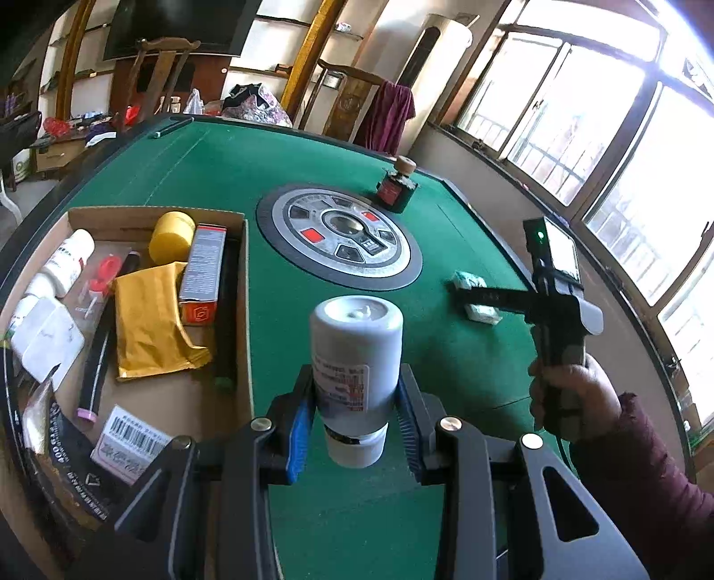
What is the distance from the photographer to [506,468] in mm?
62

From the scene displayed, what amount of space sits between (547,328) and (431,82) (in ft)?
6.68

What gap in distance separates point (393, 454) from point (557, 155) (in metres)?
1.76

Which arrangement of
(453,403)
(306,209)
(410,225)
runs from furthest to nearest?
1. (410,225)
2. (306,209)
3. (453,403)

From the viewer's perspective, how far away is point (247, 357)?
143 mm

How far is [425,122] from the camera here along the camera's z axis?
172.5cm

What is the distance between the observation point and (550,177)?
1.18 m

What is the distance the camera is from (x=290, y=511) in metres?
0.12

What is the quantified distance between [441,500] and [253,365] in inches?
6.78

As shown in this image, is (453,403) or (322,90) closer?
(453,403)

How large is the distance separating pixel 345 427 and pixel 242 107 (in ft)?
6.47

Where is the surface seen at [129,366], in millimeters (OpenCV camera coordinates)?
(-141, 41, 123)

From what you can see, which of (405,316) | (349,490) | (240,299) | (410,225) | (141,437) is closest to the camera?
(141,437)

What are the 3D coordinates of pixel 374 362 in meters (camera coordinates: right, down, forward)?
(0.006, 0.021, 0.091)

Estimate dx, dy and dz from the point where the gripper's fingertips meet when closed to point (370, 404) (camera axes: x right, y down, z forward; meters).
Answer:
(0.005, 0.004, -0.033)

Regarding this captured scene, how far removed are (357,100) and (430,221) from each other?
100.2 centimetres

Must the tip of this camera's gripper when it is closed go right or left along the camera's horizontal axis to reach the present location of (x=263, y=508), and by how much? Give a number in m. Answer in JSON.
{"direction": "left", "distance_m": 0.021}

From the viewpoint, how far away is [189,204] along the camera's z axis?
0.27m

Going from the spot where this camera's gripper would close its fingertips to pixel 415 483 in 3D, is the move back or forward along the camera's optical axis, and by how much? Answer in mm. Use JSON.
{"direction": "forward", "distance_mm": 32}

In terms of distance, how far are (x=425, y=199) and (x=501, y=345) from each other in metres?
0.38

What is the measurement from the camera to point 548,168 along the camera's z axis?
1.19 metres

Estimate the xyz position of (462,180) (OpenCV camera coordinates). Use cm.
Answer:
(68.5, -76.5, 154.8)

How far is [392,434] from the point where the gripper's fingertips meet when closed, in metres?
0.09

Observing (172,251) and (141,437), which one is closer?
(141,437)

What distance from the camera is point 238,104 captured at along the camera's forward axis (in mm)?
1365

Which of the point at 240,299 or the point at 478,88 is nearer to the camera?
the point at 240,299

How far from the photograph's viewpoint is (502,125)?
142.9 cm
